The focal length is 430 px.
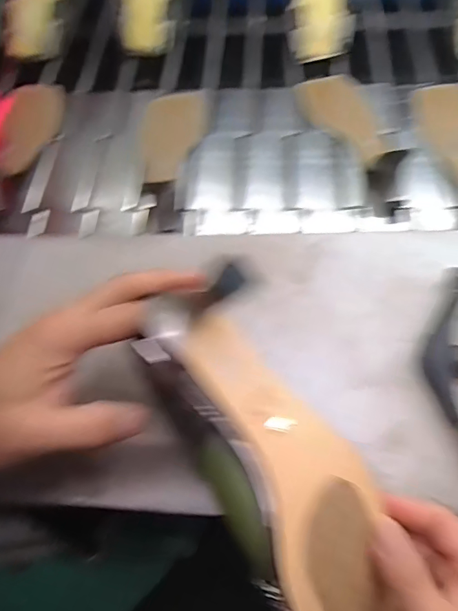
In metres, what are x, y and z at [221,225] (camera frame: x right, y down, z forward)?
(-0.009, -0.095, 0.510)

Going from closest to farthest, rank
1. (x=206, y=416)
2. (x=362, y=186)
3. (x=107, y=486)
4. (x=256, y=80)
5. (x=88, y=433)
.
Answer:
(x=88, y=433), (x=206, y=416), (x=107, y=486), (x=362, y=186), (x=256, y=80)

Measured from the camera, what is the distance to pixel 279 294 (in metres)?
0.395

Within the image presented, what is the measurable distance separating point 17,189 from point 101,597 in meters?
0.679

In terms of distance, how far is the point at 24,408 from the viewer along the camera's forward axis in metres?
0.238

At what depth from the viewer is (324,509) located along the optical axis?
248 millimetres

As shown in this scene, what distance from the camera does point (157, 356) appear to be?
27.7 cm

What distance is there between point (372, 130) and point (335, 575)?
1.691 feet

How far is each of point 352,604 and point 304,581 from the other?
41 millimetres

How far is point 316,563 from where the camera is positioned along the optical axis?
0.239 meters

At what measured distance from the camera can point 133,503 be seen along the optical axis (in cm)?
34.8

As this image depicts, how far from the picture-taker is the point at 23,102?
2.103 feet

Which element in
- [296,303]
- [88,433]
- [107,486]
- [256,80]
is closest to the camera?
[88,433]

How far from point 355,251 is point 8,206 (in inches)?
16.44

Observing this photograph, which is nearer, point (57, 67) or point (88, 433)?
point (88, 433)

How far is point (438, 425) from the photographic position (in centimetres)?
33.9

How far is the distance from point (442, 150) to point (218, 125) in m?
0.297

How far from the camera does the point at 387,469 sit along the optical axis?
13.00 inches

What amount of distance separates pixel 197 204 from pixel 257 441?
35.4 cm

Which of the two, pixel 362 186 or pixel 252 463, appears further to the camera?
pixel 362 186

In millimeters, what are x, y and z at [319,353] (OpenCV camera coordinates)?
(79, 41, 374)

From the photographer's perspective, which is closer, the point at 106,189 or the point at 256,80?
the point at 106,189

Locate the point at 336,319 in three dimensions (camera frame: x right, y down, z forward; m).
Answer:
(0.098, 0.013, 0.386)
